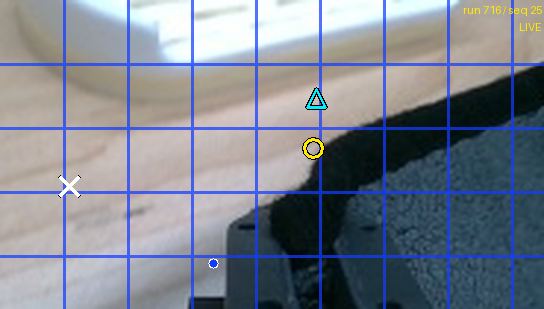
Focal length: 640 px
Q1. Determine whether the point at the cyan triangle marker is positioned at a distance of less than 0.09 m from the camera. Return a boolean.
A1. False

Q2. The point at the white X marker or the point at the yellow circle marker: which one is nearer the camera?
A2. The point at the white X marker.

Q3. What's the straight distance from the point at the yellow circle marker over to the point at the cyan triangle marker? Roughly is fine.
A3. 0.02 m.

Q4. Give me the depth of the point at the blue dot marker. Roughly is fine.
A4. 0.15 m.

